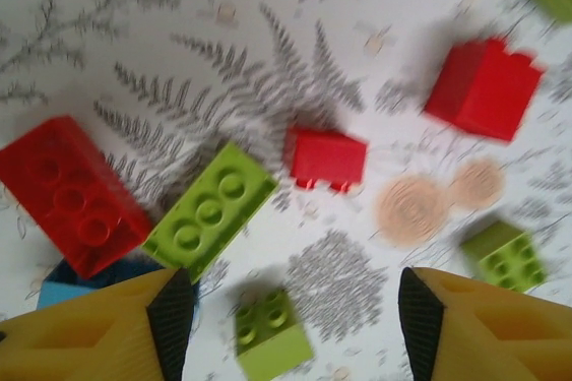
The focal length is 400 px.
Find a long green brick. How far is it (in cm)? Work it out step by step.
Location: (210, 209)
Edge pixels: (184, 193), (234, 236)
Size in pixels = sqrt((234 - 184)^2 + (236 - 193)^2) = 66 px
True size ≈ 3.1 cm
Distance from the camera = focal length * true size / size in pixels = 400 * 3.1 / 66 = 18.8 cm
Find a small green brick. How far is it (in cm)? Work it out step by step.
Location: (271, 337)
Edge pixels: (236, 352), (297, 321)
Size in pixels = sqrt((297 - 236)^2 + (352 - 321)^2) = 68 px
True size ≈ 3.1 cm
Distance from the camera = focal length * true size / size in pixels = 400 * 3.1 / 68 = 18.2 cm
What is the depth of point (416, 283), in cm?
8.2
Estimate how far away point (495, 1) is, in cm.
20.4
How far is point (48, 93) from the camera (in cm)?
17.6
